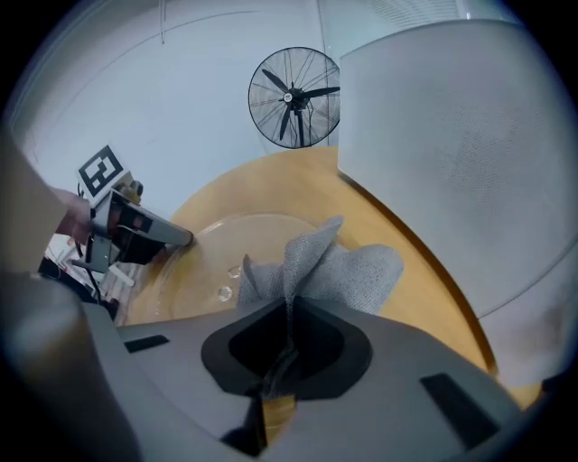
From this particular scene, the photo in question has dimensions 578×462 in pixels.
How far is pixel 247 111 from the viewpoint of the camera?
0.981m

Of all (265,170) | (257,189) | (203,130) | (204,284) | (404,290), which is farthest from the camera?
(203,130)

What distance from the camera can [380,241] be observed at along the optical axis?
16.5 cm

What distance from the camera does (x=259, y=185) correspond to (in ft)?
1.081

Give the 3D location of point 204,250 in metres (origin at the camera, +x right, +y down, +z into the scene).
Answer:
(-0.124, 0.029, 0.179)

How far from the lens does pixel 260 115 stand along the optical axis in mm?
910

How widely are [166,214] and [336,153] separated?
1850mm

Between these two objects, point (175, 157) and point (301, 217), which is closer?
point (301, 217)

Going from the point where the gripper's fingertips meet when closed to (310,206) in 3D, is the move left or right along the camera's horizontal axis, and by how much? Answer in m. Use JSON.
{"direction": "right", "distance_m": 0.043}

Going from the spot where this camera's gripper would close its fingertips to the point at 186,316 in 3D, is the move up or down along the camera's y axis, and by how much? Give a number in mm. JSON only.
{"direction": "down", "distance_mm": 41}

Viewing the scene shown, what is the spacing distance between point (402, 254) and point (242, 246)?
212 mm

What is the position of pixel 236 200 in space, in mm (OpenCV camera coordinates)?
(-118, -66, 286)

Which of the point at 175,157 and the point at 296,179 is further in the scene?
the point at 175,157

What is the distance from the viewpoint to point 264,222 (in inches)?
8.22

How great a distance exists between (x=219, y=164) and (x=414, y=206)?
1.538 metres

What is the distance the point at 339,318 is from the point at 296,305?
34 mm

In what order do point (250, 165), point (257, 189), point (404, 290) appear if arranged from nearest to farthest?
point (404, 290) < point (257, 189) < point (250, 165)

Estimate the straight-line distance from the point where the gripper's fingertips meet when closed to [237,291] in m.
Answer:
0.056

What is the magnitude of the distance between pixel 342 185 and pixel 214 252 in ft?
0.929

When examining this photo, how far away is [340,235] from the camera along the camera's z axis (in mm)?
182

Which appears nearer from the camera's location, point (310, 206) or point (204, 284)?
point (204, 284)

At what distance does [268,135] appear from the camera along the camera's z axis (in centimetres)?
100.4

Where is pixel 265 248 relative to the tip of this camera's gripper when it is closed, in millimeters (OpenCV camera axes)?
(-24, -30, 65)

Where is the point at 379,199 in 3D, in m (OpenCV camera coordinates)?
(0.150, -0.051, 0.200)

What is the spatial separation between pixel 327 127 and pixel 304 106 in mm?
254

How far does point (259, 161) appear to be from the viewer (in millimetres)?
492

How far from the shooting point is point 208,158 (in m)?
1.145
